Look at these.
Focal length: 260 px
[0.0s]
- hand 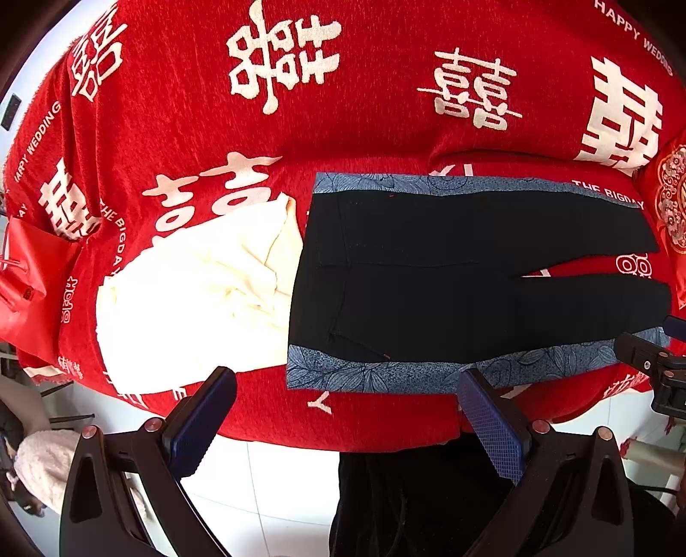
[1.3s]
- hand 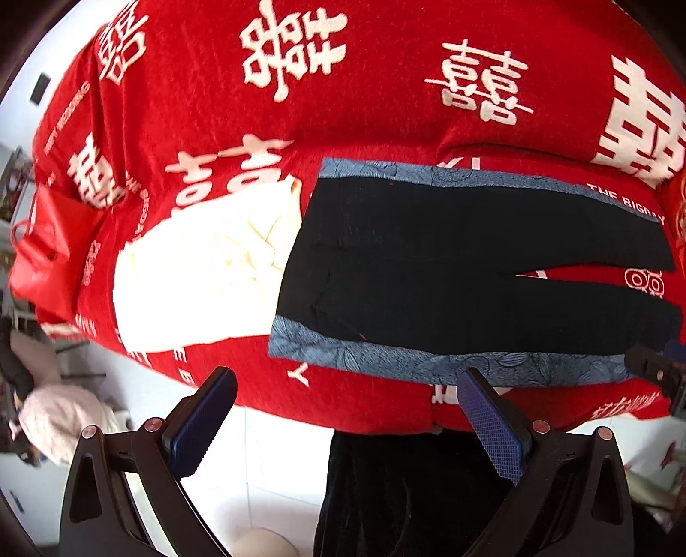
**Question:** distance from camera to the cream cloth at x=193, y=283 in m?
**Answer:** 0.468 meters

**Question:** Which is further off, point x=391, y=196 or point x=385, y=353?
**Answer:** point x=391, y=196

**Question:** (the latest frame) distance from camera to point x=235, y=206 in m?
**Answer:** 0.487 meters

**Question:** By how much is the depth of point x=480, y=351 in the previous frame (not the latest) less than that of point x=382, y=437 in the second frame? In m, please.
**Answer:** 0.092 meters

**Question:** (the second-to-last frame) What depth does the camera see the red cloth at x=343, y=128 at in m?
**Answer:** 0.419 meters

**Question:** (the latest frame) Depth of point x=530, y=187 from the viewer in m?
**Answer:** 0.372 meters

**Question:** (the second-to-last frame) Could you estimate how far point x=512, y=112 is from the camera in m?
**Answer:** 0.329 meters

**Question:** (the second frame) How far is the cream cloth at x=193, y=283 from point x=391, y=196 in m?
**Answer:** 0.411 meters

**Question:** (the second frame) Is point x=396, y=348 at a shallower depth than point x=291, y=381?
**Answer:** yes

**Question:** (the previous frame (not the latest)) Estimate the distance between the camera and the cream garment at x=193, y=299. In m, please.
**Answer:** 0.424 meters

